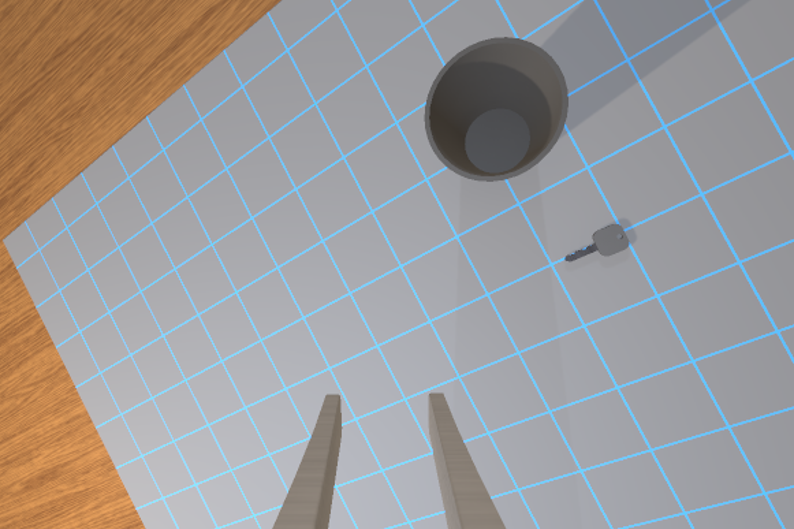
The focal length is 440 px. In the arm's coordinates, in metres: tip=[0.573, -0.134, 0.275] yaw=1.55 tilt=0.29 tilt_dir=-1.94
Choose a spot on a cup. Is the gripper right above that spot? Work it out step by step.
Cup: at (496, 110)
Where the gripper would land: (467, 280)
Error right in the image ≈ 0.023 m
Error up in the image ≈ 0.137 m
Image right, in the arm's axes = (cos(yaw), sin(yaw)) = (cos(1.55), sin(1.55)) = (0.021, 1.000)
Image up, in the arm's axes = (-sin(yaw), cos(yaw)) = (-1.000, 0.021)
Move = error right × image right + error up × image up = 0.023 × (0.021, 1.000) + 0.137 × (-1.000, 0.021) = (-0.137, 0.026) m
New position = tip + move = (0.573, -0.134) + (-0.137, 0.026) = (0.436, -0.108) m
Length of the move = √((-0.137)² + 0.026²) = 0.139 m
Lined up (within 0.02 m)? 0.139 ≥ 0.02, so no
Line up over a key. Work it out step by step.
Key: at (604, 242)
Where the gripper would land: (467, 280)
Error right in the image ≈ 0.103 m
Error up in the image ≈ 0.030 m
Image right, in the arm's axes = (cos(yaw), sin(yaw)) = (cos(1.55), sin(1.55)) = (0.021, 1.000)
Image up, in the arm's axes = (-sin(yaw), cos(yaw)) = (-1.000, 0.021)
Move = error right × image right + error up × image up = 0.103 × (0.021, 1.000) + 0.030 × (-1.000, 0.021) = (-0.028, 0.104) m
New position = tip + move = (0.573, -0.134) + (-0.028, 0.104) = (0.545, -0.030) m
Length of the move = √((-0.028)² + 0.104²) = 0.108 m
Lined up before the move (within 0.02 m)? 0.108 ≥ 0.02, so no
